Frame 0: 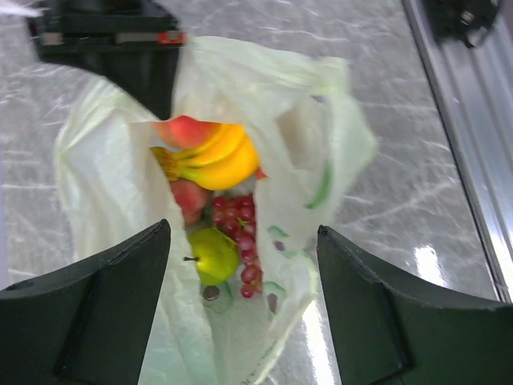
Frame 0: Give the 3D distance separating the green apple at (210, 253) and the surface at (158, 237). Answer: roughly 23.3 cm
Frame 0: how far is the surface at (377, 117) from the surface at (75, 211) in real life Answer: Roughly 36.1 cm in a straight line.
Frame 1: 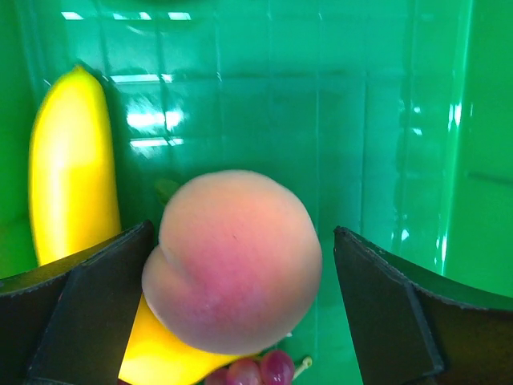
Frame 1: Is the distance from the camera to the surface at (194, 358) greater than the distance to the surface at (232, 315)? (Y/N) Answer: Y.
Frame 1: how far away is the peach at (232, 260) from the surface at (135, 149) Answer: I'd say 7.7 cm.
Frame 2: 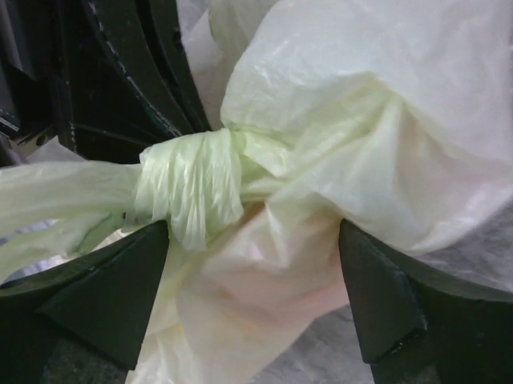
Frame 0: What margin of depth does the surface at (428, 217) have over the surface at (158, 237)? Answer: 24.3 cm more distance.
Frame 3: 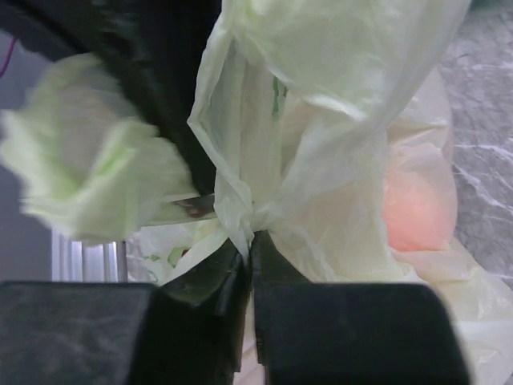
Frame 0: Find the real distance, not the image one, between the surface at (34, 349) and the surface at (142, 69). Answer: Straight line: 24.2 cm.
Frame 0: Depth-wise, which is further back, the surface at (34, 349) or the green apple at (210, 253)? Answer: The green apple at (210, 253), I'd say.
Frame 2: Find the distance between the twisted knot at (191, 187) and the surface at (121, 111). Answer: Somewhere around 5.6 cm.
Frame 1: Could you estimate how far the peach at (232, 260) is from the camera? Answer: Roughly 11.5 cm.
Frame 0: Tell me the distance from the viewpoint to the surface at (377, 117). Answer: The depth is 40.6 cm.
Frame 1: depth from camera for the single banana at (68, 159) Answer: I'd say 12.0 cm.
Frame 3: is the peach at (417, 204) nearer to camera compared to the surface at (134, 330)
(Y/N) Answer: N.
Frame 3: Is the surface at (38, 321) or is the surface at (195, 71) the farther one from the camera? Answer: The surface at (195, 71).
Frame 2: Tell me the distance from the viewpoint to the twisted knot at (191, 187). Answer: I'd estimate 12.8 cm.
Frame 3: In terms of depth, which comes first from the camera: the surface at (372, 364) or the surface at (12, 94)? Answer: The surface at (372, 364) is in front.
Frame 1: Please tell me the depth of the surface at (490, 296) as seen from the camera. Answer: The surface at (490, 296) sits about 7.0 cm away.
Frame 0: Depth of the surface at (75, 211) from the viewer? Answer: It's 26.5 cm away.
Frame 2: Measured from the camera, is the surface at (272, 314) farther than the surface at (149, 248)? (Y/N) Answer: Y.
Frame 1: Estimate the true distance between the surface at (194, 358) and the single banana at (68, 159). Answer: It comes to 10.1 cm.
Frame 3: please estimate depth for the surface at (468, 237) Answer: It's about 26.0 cm away.
